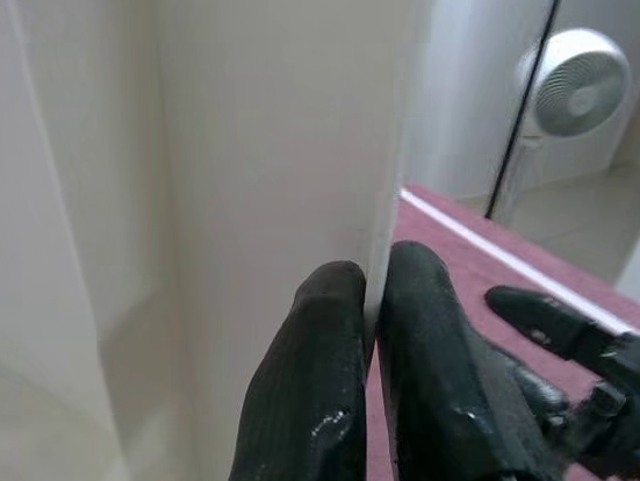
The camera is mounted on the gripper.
1. I want the one farther from the camera, pixel (524, 270) or pixel (503, 308).
Options: pixel (503, 308) | pixel (524, 270)
pixel (524, 270)
2. What's the distance from my viewpoint to pixel (307, 322)?
Options: 1.0 cm | 1.9 cm | 6.8 cm | 3.6 cm
6.8 cm
3. distance from camera to pixel (567, 331)?
Options: 12.8 cm | 26.3 cm
26.3 cm
4. Pixel (524, 270) and pixel (616, 339): distance?
Options: 23.2 cm | 95.1 cm | 37.1 cm | 59.4 cm
37.1 cm
5. I'd like to know the distance between pixel (567, 331) and pixel (394, 318).
Options: 5.3 cm | 23.3 cm | 11.1 cm
23.3 cm
6. ok so pixel (394, 318) and pixel (510, 251), which one is further away from the camera in this shot
Options: pixel (510, 251) | pixel (394, 318)
pixel (510, 251)
7. I'd like the distance from the camera to pixel (616, 339).
Options: 23.8 cm | 51.1 cm | 16.3 cm | 34.9 cm
23.8 cm
